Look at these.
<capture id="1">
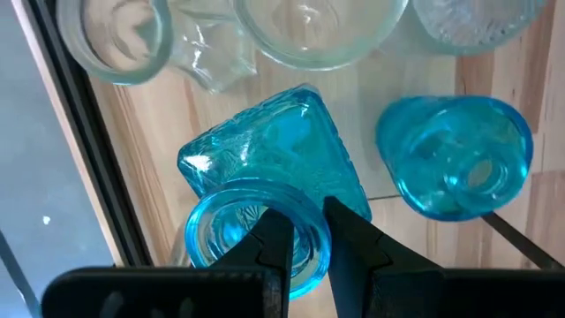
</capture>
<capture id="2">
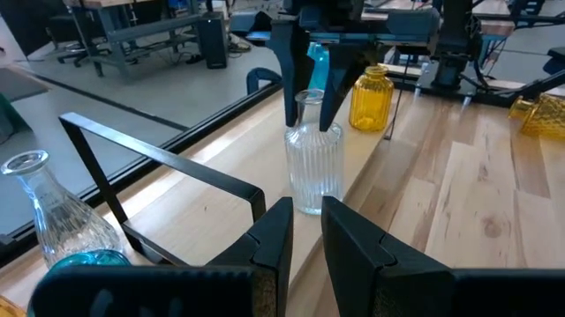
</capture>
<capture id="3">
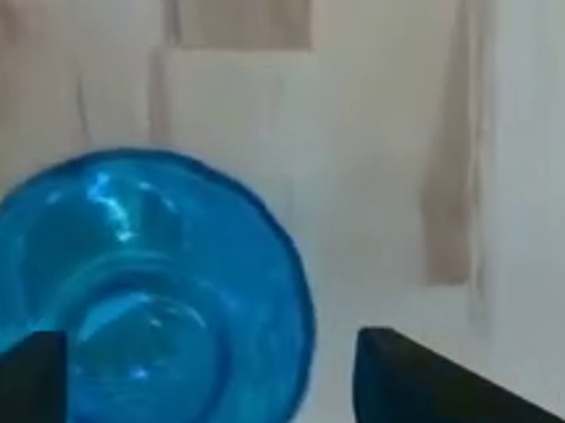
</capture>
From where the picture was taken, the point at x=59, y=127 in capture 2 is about 247 centimetres away.
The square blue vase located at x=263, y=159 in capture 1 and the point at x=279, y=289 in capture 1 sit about 6 centimetres from each other.
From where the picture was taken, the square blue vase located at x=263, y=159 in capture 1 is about 11 centimetres away.
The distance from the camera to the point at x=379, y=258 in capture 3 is 24 centimetres.
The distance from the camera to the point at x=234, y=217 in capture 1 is 10 centimetres.
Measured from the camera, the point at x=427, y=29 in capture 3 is 24 centimetres away.
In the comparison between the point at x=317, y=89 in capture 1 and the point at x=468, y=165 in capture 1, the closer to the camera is the point at x=468, y=165 in capture 1.
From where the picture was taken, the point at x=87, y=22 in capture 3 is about 22 centimetres away.
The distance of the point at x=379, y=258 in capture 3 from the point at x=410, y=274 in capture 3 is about 1 centimetre.
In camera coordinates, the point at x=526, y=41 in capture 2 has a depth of 356 centimetres.
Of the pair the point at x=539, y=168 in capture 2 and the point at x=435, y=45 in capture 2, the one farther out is the point at x=539, y=168 in capture 2.
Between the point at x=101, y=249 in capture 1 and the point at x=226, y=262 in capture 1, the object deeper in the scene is the point at x=101, y=249 in capture 1.
